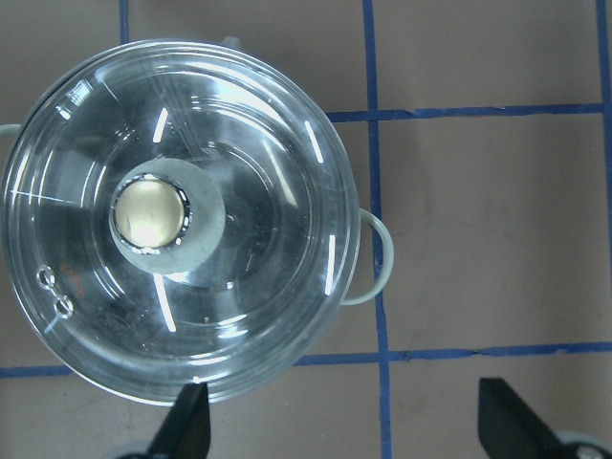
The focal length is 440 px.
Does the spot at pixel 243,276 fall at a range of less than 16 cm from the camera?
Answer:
No.
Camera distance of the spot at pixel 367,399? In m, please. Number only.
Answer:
0.439
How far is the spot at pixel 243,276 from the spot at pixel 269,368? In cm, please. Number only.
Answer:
10.4
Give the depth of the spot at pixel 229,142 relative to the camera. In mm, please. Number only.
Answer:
389
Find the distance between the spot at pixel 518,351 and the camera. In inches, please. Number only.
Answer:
17.4
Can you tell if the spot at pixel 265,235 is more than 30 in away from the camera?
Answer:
No.
